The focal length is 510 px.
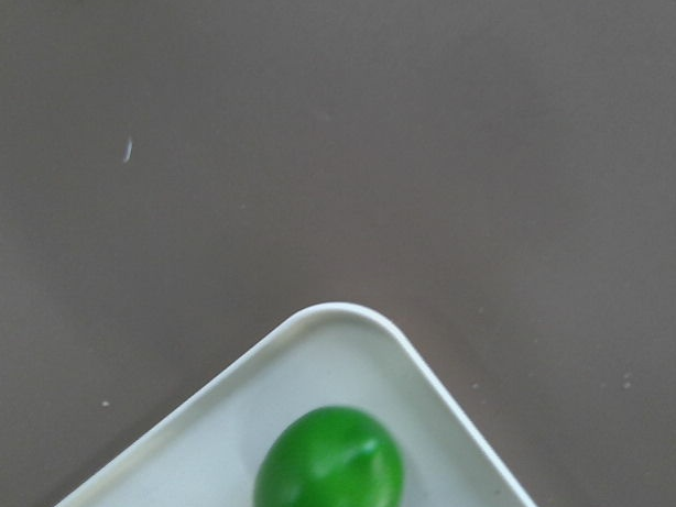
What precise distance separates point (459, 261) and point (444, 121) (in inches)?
2.24

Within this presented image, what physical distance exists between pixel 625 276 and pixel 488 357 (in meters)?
0.062

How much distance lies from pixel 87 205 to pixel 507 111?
194 mm

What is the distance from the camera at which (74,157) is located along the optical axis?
24.3 centimetres

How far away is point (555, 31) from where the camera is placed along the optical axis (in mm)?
192

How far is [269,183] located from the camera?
22.3cm

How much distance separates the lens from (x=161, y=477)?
247mm

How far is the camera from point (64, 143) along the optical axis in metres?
0.244

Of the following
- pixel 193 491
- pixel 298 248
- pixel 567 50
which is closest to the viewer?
pixel 567 50

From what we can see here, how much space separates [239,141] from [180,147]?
29mm

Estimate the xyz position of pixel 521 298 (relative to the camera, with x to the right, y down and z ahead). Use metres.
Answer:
(0.074, 0.018, 0.204)

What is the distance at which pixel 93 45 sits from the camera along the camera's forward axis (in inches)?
9.25

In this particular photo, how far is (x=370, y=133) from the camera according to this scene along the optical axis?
0.211 meters

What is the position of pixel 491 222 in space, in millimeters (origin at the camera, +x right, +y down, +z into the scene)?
(62, -12, 204)

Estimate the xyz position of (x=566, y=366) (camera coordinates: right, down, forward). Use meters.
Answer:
(0.092, 0.046, 0.203)

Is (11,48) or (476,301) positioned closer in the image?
(476,301)

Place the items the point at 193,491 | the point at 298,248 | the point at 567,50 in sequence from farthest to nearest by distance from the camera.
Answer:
1. the point at 193,491
2. the point at 298,248
3. the point at 567,50

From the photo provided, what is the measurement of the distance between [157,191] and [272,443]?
0.416 ft

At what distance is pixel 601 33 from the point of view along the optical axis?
18.8 cm

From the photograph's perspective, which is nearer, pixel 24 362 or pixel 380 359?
pixel 380 359

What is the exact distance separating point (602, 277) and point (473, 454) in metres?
0.090

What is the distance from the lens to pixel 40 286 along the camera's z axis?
25.5 centimetres

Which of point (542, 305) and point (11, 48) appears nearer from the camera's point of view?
point (542, 305)
